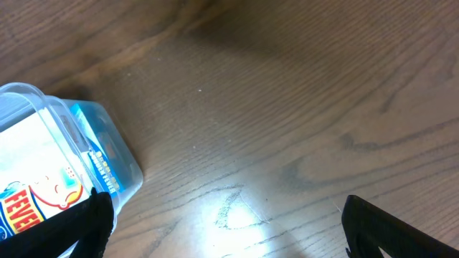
left or right of the gripper, the container seen at (66, 156)? Answer: To reach the container seen at (66, 156), the hand has to go left.
What distance along the pointing axis separates the jaws from the container seen at (66, 156)? Answer: Moving straight along its axis, the tool tip reaches the level of the container seen at (66, 156) after 0.095 meters.
